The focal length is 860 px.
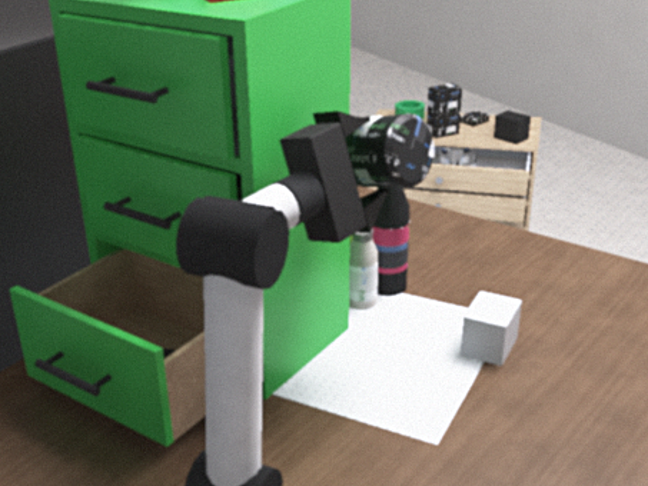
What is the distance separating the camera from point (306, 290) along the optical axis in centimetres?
113.6

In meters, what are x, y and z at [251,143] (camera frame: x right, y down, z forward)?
(-0.081, -0.110, 0.954)

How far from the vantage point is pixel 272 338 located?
1093 mm

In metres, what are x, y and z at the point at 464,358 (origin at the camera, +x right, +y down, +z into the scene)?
(0.191, 0.158, 1.200)

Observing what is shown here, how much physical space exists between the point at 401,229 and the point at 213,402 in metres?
0.61

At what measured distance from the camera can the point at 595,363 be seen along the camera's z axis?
3.899ft

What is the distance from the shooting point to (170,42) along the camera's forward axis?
94.6 cm

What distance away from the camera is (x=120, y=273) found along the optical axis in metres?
1.22

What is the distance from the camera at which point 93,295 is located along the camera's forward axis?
3.896ft

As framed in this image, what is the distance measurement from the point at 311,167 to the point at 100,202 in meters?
0.34

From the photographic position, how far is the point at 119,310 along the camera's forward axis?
124.1 centimetres

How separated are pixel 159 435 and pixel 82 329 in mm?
156

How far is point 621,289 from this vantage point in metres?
1.36

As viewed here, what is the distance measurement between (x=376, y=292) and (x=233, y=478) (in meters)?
0.58

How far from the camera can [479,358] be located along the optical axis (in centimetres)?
119.3

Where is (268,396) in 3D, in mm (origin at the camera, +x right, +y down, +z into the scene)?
(-73, 201, 1120)
